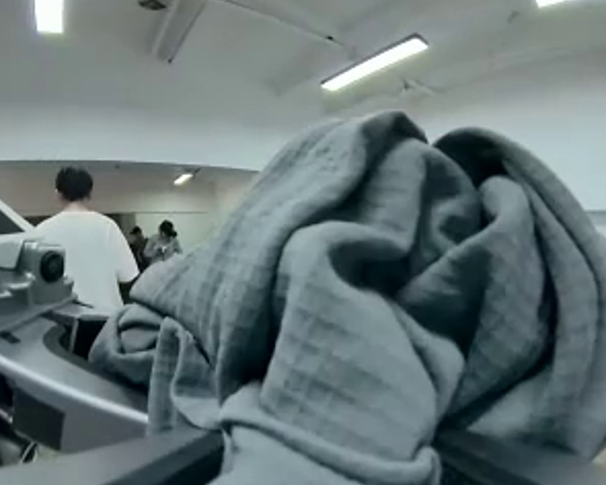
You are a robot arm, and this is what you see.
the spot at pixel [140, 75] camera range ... 3.13 metres
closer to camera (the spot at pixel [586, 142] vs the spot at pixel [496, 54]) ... The spot at pixel [586, 142]
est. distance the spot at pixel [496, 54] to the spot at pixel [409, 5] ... 1.09 metres
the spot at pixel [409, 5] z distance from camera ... 2.40 metres
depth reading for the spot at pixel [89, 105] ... 2.91 metres
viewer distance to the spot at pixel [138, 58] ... 3.07 metres
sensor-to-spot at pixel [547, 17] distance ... 2.09 metres
